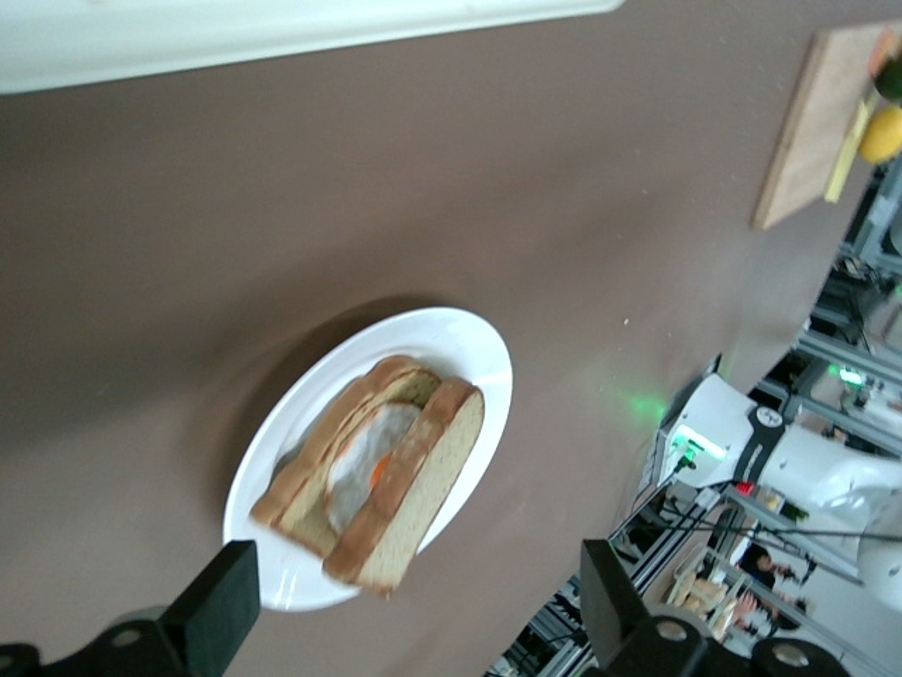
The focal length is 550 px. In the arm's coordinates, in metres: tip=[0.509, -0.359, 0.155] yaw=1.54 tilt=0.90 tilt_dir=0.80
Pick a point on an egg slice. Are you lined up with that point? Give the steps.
Egg slice: at (358, 466)
Going straight down, the gripper lands at: (197, 328)
Error right in the picture ≈ 0.052 m
Error up in the picture ≈ -0.112 m
Picture right, in the arm's axes = (cos(yaw), sin(yaw)) = (cos(1.54), sin(1.54)) = (0.031, 1.000)
Picture up, in the arm's axes = (-sin(yaw), cos(yaw)) = (-1.000, 0.031)
Move = error right · picture right + error up · picture up = 0.052 · (0.031, 1.000) + (-0.112) · (-1.000, 0.031) = (0.114, 0.049) m
New position = tip + move = (0.509, -0.359) + (0.114, 0.049) = (0.623, -0.310) m
Length of the move = √(0.114² + 0.049²) = 0.124 m
Lined up (within 0.02 m)? 0.124 ≥ 0.02, so no
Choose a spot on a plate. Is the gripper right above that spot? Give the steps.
Plate: at (455, 342)
Going straight down, the gripper lands at: (197, 328)
Error right in the picture ≈ 0.146 m
Error up in the picture ≈ -0.072 m
Picture right, in the arm's axes = (cos(yaw), sin(yaw)) = (cos(1.54), sin(1.54)) = (0.031, 1.000)
Picture up, in the arm's axes = (-sin(yaw), cos(yaw)) = (-1.000, 0.031)
Move = error right · picture right + error up · picture up = 0.146 · (0.031, 1.000) + (-0.072) · (-1.000, 0.031) = (0.077, 0.144) m
New position = tip + move = (0.509, -0.359) + (0.077, 0.144) = (0.586, -0.215) m
Length of the move = √(0.077² + 0.144²) = 0.163 m
Lined up (within 0.02 m)? 0.163 ≥ 0.02, so no
